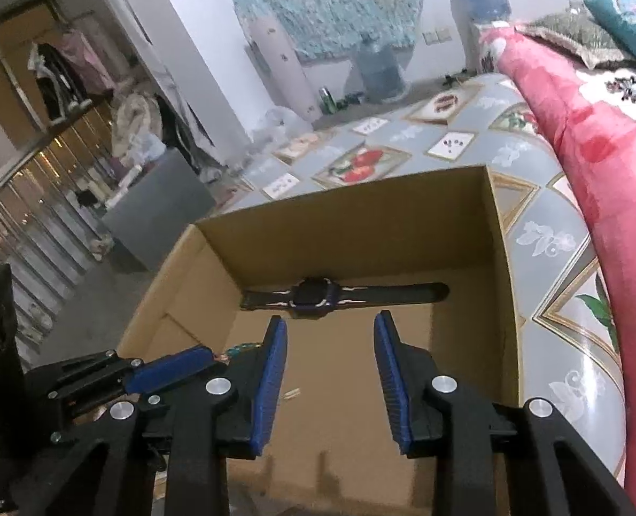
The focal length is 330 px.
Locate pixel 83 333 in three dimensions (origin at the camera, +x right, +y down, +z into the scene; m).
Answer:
(-1.384, 0.456, 1.541)

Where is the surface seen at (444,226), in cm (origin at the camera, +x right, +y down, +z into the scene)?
(10.5, -2.5, 25.7)

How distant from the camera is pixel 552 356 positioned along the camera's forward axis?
192 mm

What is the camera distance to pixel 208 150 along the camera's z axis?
6.499 ft

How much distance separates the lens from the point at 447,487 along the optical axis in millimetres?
48

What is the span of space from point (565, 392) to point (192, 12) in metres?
2.16

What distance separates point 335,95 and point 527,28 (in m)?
1.72

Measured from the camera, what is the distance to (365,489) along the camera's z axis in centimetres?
19.8

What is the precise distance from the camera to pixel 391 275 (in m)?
0.32

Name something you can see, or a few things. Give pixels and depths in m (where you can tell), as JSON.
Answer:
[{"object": "box", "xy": [503, 265]}, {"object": "grey bin", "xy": [155, 206], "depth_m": 1.547}]

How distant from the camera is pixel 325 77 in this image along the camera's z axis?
6.600ft

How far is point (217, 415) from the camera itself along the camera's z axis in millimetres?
71

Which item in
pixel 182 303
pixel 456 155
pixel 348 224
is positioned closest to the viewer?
pixel 348 224

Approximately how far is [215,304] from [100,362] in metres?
0.19

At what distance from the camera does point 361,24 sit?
168.3 centimetres

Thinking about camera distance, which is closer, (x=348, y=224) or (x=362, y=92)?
(x=348, y=224)

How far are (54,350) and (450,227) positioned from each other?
235.4 cm

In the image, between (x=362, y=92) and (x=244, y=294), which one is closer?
(x=244, y=294)
